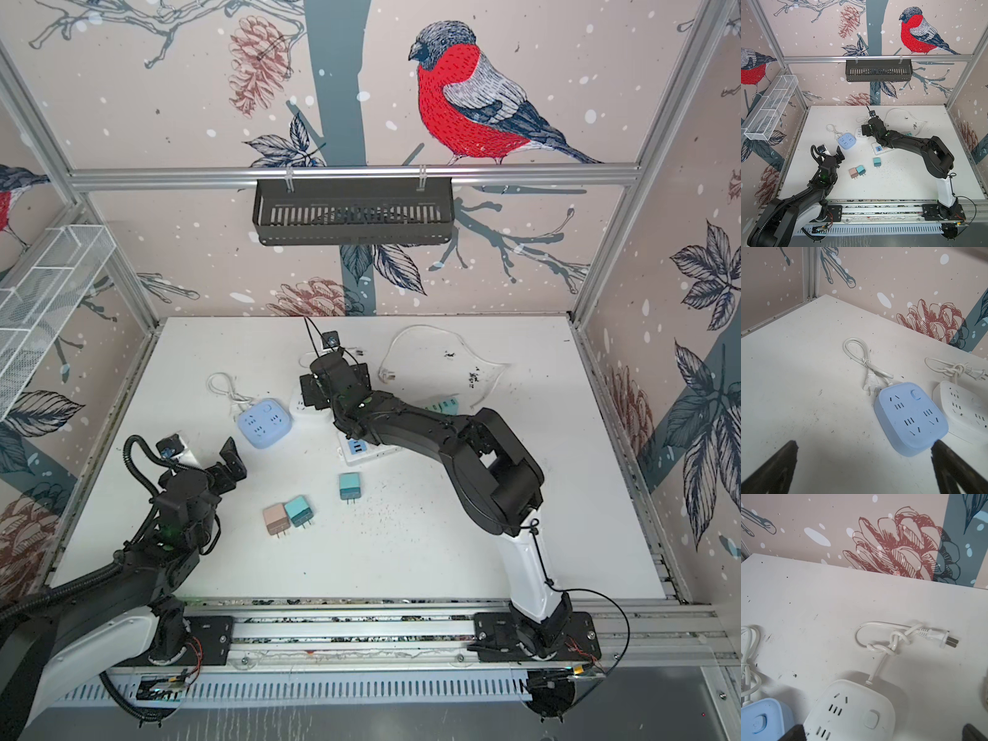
Q1. What's the hand-relative offset to the white power strip near (x=852, y=735) (cm)?
A1. 3.1 left, 8.1 down, 5.4 forward

